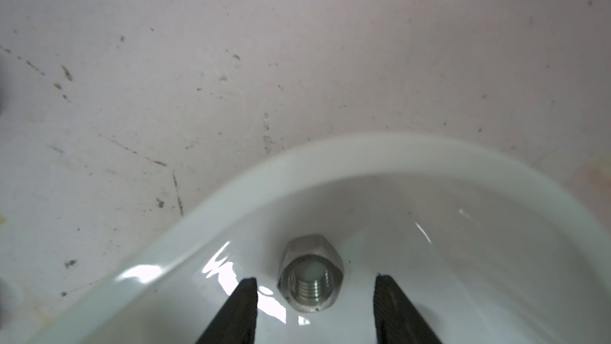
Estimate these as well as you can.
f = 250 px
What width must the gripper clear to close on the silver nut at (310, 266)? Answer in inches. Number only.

1.0

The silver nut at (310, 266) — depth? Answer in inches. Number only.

3.8

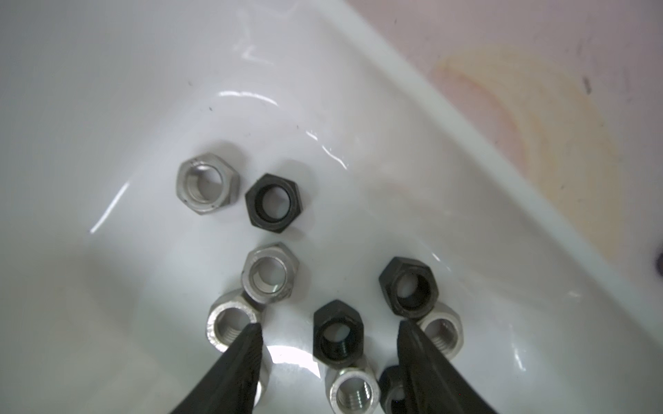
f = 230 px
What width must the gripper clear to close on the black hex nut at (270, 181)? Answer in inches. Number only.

1.0

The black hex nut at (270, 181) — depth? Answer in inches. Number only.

4.2

